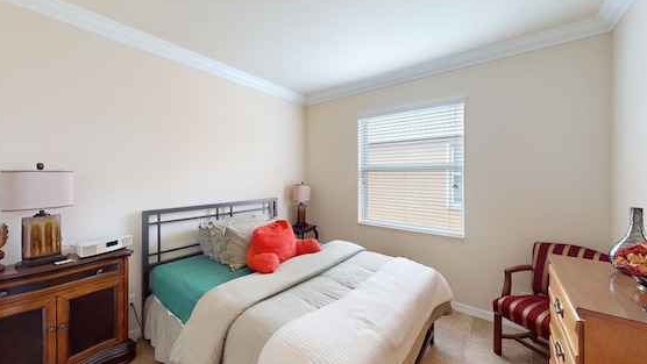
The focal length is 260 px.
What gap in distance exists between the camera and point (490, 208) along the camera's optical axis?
2.58 metres

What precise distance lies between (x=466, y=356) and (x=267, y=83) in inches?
136

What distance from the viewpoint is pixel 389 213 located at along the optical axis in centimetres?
331

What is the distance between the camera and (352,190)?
11.7ft

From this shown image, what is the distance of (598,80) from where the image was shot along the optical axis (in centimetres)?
209

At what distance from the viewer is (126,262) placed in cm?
194

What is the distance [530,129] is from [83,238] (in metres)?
3.83

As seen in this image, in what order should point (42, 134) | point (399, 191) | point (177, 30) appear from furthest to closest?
1. point (399, 191)
2. point (177, 30)
3. point (42, 134)

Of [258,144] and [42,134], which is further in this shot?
[258,144]

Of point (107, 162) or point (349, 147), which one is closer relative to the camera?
point (107, 162)

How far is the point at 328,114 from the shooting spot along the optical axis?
376cm

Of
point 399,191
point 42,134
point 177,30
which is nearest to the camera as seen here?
point 42,134

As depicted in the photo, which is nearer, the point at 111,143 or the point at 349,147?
the point at 111,143

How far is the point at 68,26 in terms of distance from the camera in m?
1.89

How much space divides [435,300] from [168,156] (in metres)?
2.66

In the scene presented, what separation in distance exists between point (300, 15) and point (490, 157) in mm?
2156

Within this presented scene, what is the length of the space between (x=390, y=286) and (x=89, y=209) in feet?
7.74

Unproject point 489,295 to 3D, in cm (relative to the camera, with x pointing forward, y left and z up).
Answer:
(261, -162, -111)

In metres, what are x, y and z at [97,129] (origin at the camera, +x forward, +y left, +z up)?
(2.06, 1.81, 0.42)

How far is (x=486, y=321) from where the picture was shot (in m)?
2.59

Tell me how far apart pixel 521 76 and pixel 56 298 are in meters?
3.94

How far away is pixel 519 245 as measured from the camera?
2452mm

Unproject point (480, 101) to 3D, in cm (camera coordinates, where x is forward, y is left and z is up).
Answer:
(259, -155, 80)
